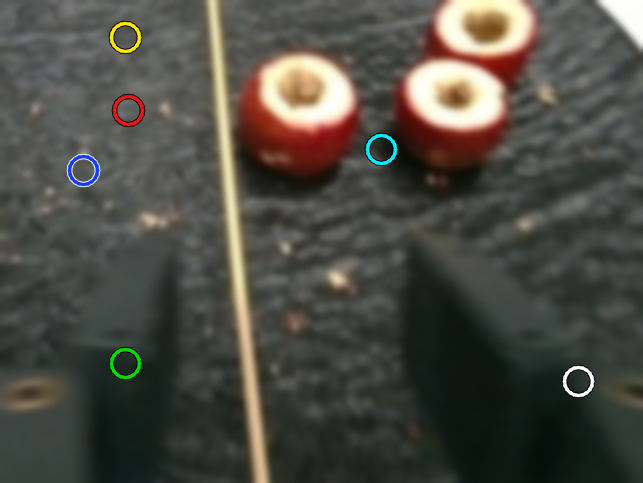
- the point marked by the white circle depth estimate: 7.5 centimetres
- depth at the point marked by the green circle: 7.1 centimetres
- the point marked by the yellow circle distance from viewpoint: 18.7 centimetres
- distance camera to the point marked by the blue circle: 15.9 centimetres
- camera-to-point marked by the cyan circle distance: 18.5 centimetres
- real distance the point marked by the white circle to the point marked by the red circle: 13.7 centimetres
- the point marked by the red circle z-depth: 17.4 centimetres
